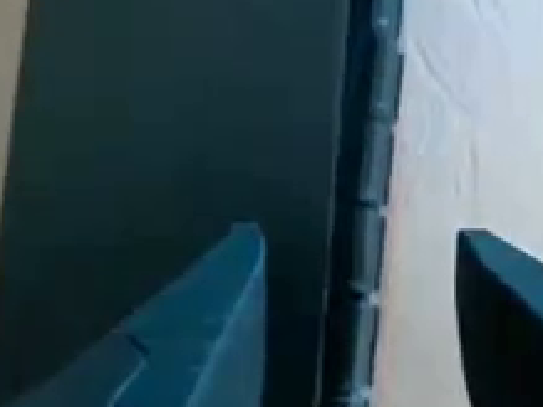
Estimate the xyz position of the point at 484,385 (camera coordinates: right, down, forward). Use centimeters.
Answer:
(2.5, 2.1, 9.4)

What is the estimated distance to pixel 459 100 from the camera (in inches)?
6.81

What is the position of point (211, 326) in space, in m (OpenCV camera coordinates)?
(-0.005, 0.011, 0.076)

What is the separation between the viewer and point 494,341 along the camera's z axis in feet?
0.294

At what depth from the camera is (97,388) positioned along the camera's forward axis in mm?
65

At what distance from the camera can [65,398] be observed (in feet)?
0.209

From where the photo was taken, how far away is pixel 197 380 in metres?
0.066

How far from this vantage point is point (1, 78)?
0.601ft

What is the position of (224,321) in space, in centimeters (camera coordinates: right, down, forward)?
(-0.4, 1.1, 7.7)

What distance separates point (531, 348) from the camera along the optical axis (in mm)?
80

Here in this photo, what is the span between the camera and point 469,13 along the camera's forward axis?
175mm

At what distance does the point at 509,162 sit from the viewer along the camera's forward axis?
0.559 feet
